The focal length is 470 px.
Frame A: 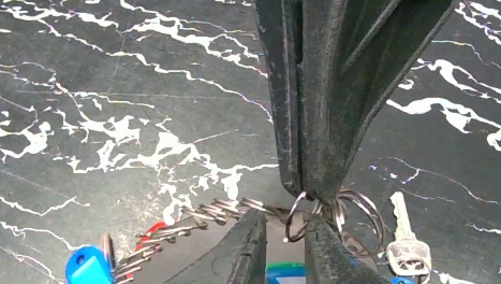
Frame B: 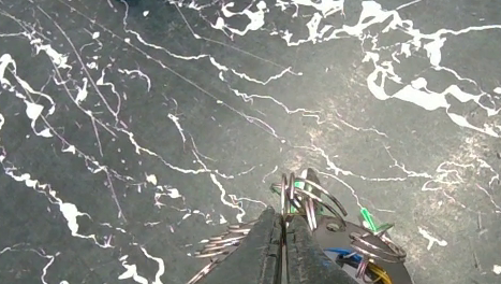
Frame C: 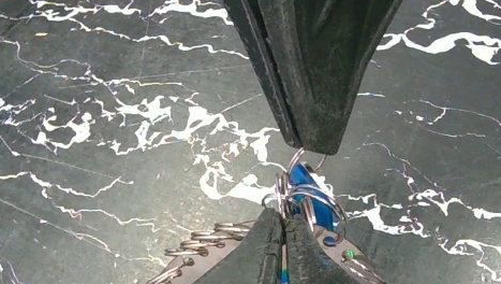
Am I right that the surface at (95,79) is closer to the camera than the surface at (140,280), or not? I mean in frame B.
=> no
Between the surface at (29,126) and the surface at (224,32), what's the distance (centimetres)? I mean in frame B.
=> 17.9 cm
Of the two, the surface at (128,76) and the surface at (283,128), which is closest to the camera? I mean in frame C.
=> the surface at (283,128)
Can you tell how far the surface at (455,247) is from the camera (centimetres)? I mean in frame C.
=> 23.5 cm
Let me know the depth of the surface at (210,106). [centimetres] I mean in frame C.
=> 32.0 cm
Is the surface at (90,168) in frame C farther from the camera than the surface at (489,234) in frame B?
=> yes
